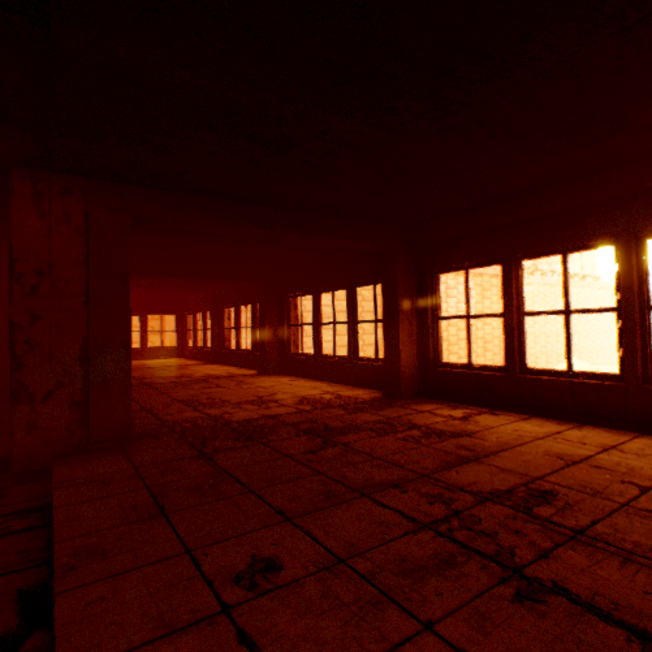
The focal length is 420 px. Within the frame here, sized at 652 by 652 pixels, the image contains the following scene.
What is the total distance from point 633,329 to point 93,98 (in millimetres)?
5052

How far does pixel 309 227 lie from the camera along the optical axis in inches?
219

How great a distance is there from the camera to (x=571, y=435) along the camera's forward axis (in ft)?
12.9

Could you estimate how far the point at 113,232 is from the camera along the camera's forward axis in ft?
14.3

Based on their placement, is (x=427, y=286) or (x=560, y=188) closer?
(x=560, y=188)

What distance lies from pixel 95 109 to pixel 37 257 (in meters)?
1.75

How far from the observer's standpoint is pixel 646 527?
2119 mm

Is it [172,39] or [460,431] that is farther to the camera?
[460,431]

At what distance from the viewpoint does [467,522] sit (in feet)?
7.54

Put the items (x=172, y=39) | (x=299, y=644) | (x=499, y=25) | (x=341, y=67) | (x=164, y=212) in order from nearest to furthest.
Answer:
(x=299, y=644) < (x=499, y=25) < (x=172, y=39) < (x=341, y=67) < (x=164, y=212)

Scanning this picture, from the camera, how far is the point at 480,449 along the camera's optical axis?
142 inches

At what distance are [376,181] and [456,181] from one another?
86 centimetres

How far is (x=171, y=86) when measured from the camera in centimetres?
266

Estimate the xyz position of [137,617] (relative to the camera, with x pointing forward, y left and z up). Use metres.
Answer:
(1.70, 0.72, -1.13)

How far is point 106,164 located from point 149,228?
2.47 m

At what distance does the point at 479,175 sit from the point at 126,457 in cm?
435

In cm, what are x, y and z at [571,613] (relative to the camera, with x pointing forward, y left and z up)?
(154, -93, -108)

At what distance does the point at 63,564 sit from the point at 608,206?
17.5 ft

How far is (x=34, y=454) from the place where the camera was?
13.2ft

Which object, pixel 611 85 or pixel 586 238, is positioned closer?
pixel 611 85

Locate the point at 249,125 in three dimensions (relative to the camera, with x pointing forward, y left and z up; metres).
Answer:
(3.15, 0.57, 1.52)

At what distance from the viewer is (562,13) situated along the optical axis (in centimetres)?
198

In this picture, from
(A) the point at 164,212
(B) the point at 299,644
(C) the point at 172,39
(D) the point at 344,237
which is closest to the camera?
(B) the point at 299,644
